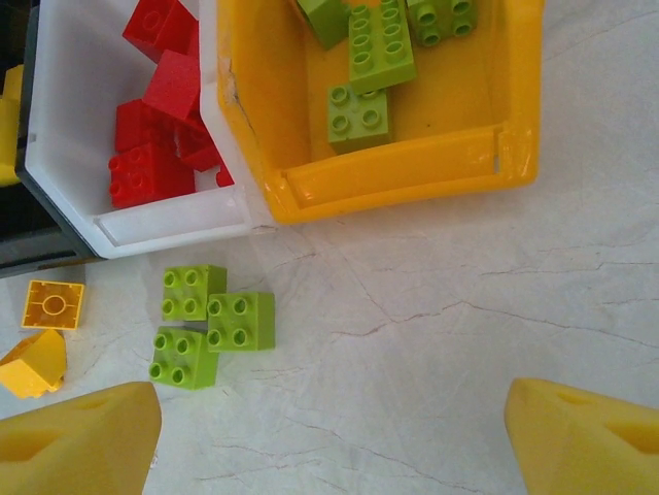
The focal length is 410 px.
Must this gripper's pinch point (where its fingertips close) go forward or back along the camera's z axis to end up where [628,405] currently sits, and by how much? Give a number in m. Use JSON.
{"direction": "back", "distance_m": 0.018}

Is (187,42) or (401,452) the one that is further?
(187,42)

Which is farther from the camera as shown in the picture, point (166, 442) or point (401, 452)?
point (166, 442)

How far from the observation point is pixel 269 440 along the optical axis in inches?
8.63

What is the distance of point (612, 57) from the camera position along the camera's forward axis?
18.9cm

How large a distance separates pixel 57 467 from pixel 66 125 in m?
0.219

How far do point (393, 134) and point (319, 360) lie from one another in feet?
0.415

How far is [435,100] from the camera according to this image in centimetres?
21.3

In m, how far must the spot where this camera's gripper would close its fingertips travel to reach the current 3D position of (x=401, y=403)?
0.118

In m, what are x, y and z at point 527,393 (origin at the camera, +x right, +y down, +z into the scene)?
(0.042, 0.030, 0.084)

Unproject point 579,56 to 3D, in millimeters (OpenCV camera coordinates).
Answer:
(124, -93, 194)

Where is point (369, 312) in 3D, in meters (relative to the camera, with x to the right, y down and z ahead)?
(0.023, 0.033, 0.211)

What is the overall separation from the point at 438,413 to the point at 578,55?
0.608ft

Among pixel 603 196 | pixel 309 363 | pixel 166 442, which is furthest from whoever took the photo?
pixel 166 442

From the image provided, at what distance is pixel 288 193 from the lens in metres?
0.188

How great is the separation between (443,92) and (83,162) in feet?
0.671

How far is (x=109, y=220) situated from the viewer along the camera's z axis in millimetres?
228

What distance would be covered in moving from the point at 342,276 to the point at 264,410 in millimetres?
86

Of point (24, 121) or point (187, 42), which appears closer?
point (24, 121)

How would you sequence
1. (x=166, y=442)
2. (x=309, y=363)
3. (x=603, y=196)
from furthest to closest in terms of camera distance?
(x=166, y=442)
(x=309, y=363)
(x=603, y=196)

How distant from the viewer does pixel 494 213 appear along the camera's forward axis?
0.197 m

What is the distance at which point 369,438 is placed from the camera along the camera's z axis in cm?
20.0

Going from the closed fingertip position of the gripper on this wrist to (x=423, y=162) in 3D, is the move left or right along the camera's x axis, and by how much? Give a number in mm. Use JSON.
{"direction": "right", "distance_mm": 40}

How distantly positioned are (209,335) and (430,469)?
0.128 m

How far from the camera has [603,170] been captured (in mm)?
182

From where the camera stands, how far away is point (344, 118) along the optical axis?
0.203m

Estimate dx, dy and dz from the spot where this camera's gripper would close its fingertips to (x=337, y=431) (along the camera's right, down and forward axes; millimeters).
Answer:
(5, 58, 114)
